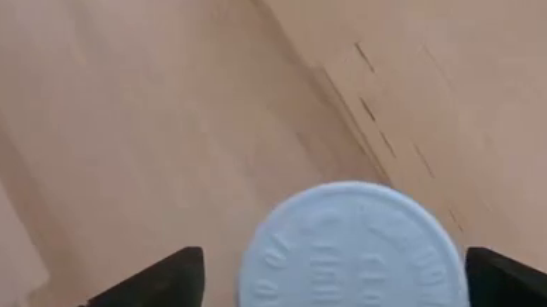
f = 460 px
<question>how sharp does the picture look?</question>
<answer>it's fairly soft and a bit blurry, so the raised markings are hard to read.</answer>
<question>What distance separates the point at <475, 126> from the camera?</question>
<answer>17.5 cm</answer>
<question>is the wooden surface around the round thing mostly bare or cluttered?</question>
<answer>mostly bare</answer>
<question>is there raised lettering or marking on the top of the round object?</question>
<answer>yes, there is</answer>
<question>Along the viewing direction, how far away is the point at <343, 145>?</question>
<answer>18.3 cm</answer>
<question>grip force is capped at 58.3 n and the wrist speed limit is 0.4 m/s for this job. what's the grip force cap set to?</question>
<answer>the grip force is capped at 58.3 n.</answer>
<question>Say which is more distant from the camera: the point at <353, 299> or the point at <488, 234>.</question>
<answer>the point at <488, 234></answer>
